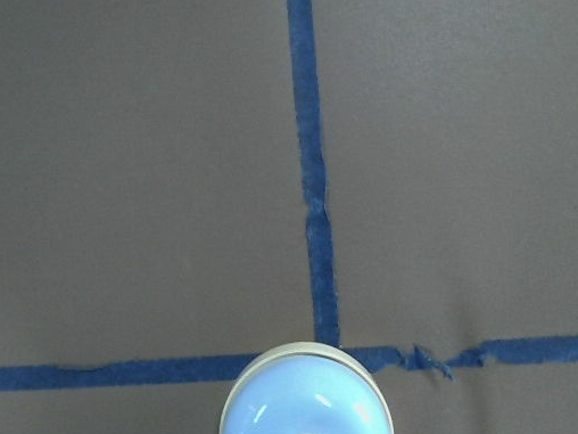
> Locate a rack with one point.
no rack in this image
> Point to a tape cross.
<323, 295>
